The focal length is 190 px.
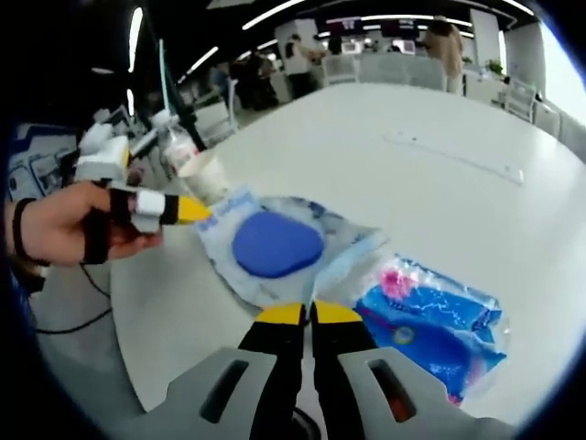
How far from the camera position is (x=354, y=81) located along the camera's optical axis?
2233mm

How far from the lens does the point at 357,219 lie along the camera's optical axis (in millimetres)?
207

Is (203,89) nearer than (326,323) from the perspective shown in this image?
No

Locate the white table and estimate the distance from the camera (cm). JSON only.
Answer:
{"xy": [412, 174], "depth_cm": 23.4}

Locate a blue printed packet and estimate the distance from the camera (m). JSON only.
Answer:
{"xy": [430, 321], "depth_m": 0.097}

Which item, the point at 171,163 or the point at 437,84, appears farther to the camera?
the point at 437,84

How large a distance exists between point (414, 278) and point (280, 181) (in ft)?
0.748

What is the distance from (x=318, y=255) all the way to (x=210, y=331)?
134mm

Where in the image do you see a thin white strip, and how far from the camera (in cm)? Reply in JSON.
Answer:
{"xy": [453, 151], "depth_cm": 24.8}

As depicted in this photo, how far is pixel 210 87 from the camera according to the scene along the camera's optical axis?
10.862 feet

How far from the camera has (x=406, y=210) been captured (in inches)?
7.77

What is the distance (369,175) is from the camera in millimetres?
254

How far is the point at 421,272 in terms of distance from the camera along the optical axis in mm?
144

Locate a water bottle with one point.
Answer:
(177, 147)

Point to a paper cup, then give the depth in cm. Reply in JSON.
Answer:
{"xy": [206, 174], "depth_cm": 22.7}

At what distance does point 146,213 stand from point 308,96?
0.769m

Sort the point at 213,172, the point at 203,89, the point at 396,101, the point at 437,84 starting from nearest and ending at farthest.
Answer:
the point at 213,172
the point at 396,101
the point at 437,84
the point at 203,89

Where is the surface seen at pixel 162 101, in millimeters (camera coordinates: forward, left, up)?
(346, 370, 300)

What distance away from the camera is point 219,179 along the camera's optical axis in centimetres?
24.9

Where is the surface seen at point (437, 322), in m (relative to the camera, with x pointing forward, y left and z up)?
(0.094, -0.093, -0.074)

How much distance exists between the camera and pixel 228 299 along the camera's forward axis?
175 millimetres

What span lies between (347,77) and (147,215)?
296.9 centimetres
